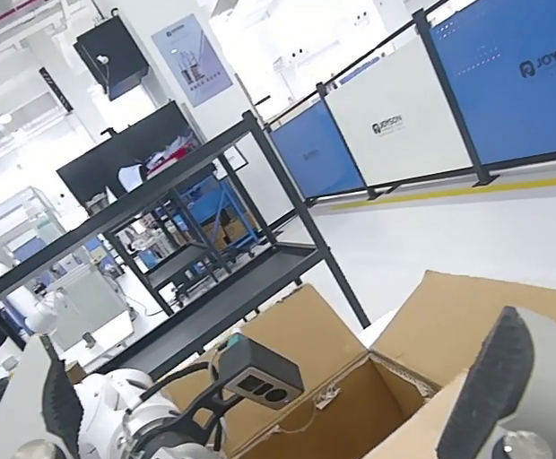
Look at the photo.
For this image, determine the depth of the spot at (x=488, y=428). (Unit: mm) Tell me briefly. Looks like 73 millimeters.
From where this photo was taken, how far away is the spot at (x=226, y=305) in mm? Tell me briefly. Around 1009 millimeters.
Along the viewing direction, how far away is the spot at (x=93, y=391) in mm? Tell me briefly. 399 millimeters or so.
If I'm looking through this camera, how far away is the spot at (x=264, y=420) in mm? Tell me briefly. Approximately 473 millimeters.
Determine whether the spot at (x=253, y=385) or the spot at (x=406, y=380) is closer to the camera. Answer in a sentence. The spot at (x=253, y=385) is nearer the lens.
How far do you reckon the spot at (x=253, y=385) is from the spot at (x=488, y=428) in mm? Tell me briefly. 258 millimeters
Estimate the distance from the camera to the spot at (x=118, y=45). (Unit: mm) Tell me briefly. Approximately 3663 millimeters.
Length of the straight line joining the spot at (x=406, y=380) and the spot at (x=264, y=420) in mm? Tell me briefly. Somewhere around 166 millimeters.
